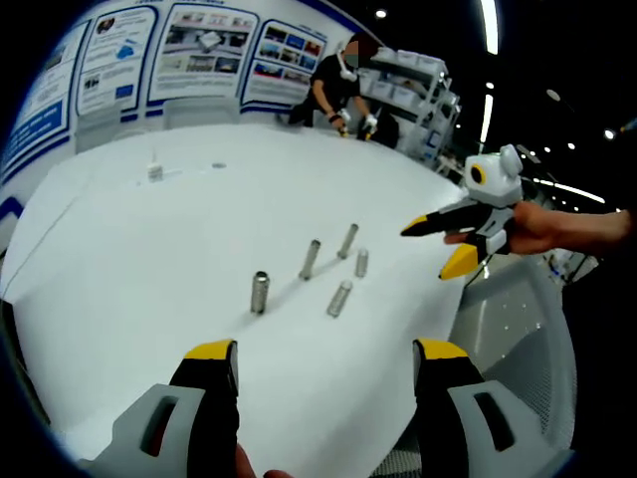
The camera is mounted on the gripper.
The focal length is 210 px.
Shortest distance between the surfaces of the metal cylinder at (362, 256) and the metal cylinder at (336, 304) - 3.3 cm
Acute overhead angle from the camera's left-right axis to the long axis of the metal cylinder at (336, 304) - 66 deg
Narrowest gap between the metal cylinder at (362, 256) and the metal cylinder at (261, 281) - 14.4 cm
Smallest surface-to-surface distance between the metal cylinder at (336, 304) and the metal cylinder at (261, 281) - 7.3 cm
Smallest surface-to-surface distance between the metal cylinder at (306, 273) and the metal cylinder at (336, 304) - 3.7 cm
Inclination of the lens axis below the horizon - 36 deg
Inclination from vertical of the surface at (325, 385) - 90 deg
